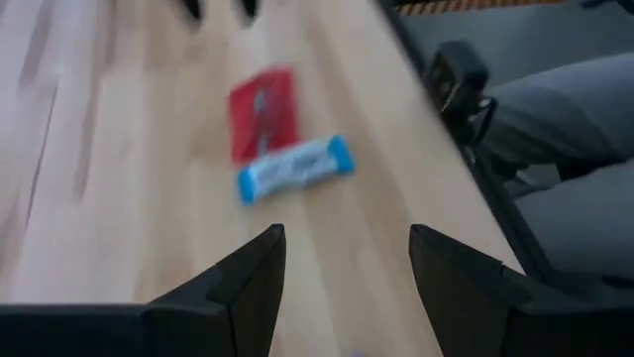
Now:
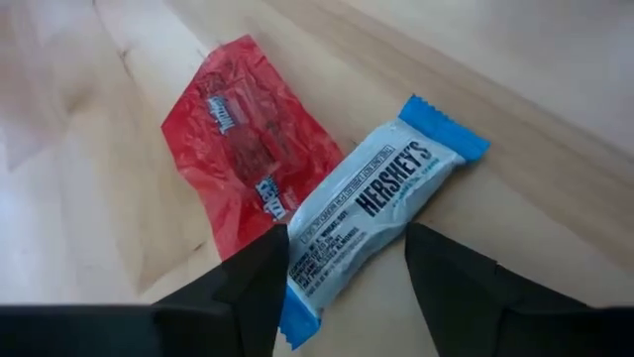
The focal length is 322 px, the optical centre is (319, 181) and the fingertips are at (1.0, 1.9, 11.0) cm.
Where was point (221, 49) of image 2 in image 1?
[273, 70]
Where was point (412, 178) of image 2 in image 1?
[316, 165]
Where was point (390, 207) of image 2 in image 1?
[301, 173]
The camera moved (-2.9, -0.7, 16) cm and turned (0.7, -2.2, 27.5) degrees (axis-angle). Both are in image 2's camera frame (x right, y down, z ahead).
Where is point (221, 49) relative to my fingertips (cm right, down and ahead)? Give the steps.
Same point in image 1: (273, 70)
Lens distortion: small
With the camera's turn undone = (273, 70) rotated by (-0.7, 2.2, -27.5) degrees = (241, 106)
Disparity in y = 106 - 49 = 57 px
Pixels from centre = 106 - 181 = -75 px
Depth = (focal length * move down - pixels from centre * move ahead) / disparity = (322 * (-0.7) - (-75) * 16) / 57 = (-225.4 - (-1200)) / 57 = 974.6 / 57 = 17.1 cm
Right of the camera = (x - centre x) * depth / focal length = (221 - 319) * 17.1 / 322 = -5.2 cm
Down from the camera = (y - centre y) * depth / focal length = (49 - 181) * 17.1 / 322 = -7.0 cm
From the fingertips = (right, down, depth) - fingertips = (-5.2, -7.0, 17.1) - (1.0, 1.9, 11.0) = (-6.2, -8.9, 6.1) cm
If I closed now, would that point be between the fingertips? no
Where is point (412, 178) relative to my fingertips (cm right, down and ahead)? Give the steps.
Same point in image 1: (316, 165)
Lens distortion: small
With the camera's turn undone = (316, 165) rotated by (-0.7, 2.2, -27.5) degrees = (322, 169)
Disparity in x = 322 - 412 = -90 px
Pixels from centre = 322 - 319 = 3 px
Depth = (focal length * move right - pixels from centre * move ahead) / disparity = (322 * (-2.9) - 3 * 16) / (-90) = (-933.8 - 48) / (-90) = -981.8 / (-90) = 10.9 cm
Right of the camera = (x - centre x) * depth / focal length = (412 - 319) * 10.9 / 322 = 3.1 cm
Down from the camera = (y - centre y) * depth / focal length = (178 - 181) * 10.9 / 322 = -0.1 cm
From the fingertips = (right, down, depth) - fingertips = (3.1, -0.1, 10.9) - (1.0, 1.9, 11.0) = (2.1, -2.0, -0.1) cm
If I closed now, would that point be between the fingertips? no
